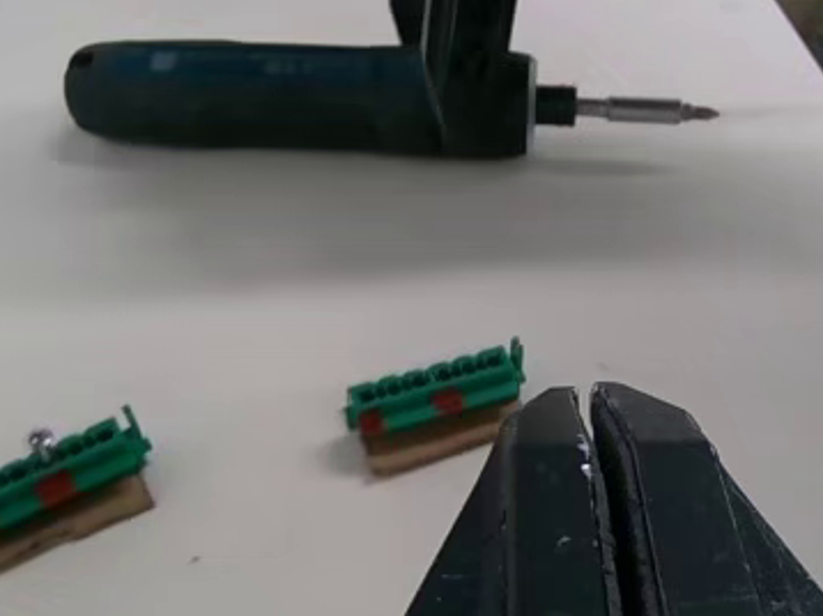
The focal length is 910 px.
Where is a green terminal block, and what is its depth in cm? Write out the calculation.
Pixel: (394, 403)
Edge pixels: (345, 418), (522, 367)
Span in pixels = sqrt((522 - 345)^2 + (418 - 367)^2) = 184 px
True span ≈ 4.9 cm
Distance = focal length * true span / span in pixels = 910 * 4.9 / 184 = 24.2 cm
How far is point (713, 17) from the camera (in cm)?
44.4
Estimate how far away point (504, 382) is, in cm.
24.3
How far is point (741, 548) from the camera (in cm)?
6.9
